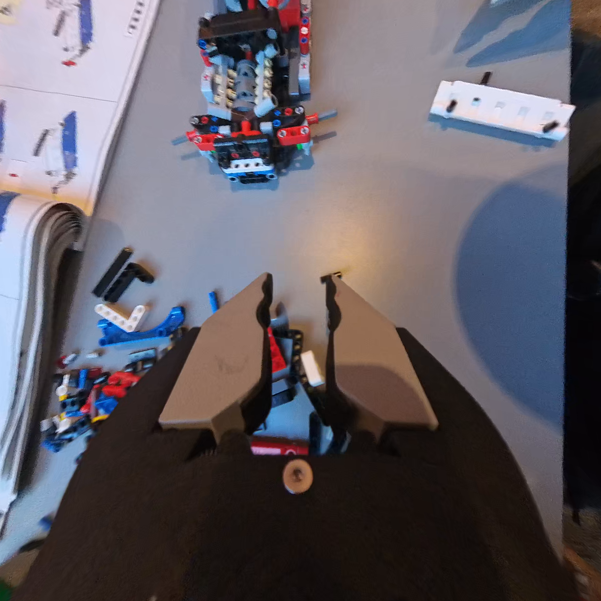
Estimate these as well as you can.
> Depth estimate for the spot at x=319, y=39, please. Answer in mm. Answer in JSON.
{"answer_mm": 212}
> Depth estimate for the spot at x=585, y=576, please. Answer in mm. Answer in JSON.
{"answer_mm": 523}
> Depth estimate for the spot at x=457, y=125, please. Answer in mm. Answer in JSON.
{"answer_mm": 191}
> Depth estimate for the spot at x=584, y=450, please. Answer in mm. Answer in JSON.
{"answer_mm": 208}
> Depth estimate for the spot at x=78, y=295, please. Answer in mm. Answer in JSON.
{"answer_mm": 220}
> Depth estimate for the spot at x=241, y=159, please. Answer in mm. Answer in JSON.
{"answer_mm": 191}
